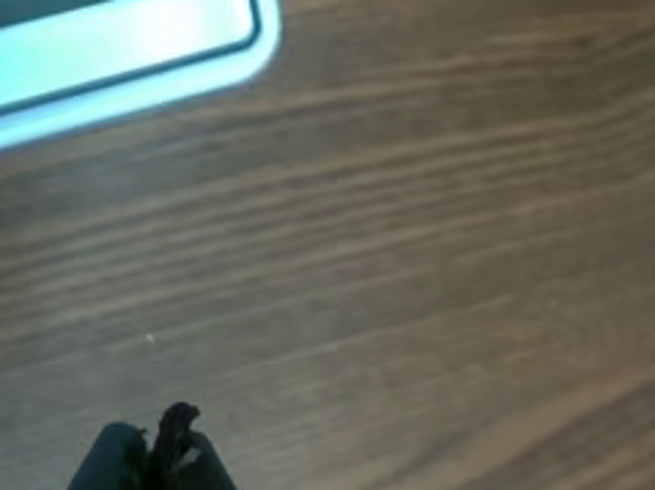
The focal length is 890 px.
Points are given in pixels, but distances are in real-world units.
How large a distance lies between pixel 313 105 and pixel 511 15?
5.8 centimetres

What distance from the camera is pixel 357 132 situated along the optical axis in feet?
0.713

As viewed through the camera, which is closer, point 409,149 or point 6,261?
point 6,261

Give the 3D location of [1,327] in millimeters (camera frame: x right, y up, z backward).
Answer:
(-72, -18, -189)

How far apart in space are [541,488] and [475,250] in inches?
2.62

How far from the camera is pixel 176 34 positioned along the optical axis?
0.592 ft

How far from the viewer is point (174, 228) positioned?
20.2 cm

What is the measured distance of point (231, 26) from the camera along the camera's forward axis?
0.607 feet

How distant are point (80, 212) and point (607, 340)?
0.144 meters

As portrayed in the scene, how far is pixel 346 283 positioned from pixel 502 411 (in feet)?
0.184

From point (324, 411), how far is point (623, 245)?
0.302ft

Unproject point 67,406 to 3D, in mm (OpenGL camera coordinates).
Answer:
(-59, -37, -198)

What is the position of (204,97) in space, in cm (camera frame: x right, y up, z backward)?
(-2.8, 3.4, -20.0)

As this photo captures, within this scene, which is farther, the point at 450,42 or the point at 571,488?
the point at 571,488

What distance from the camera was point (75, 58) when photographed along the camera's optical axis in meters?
0.173

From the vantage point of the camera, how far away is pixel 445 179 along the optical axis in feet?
0.749

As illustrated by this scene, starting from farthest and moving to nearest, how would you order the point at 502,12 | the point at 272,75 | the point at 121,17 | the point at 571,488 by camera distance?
1. the point at 571,488
2. the point at 502,12
3. the point at 272,75
4. the point at 121,17

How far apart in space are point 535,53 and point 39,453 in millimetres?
155

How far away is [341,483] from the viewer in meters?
0.228

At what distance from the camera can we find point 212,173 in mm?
204

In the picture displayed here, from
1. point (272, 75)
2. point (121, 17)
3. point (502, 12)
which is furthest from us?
point (502, 12)

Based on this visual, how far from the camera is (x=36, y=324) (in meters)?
0.192
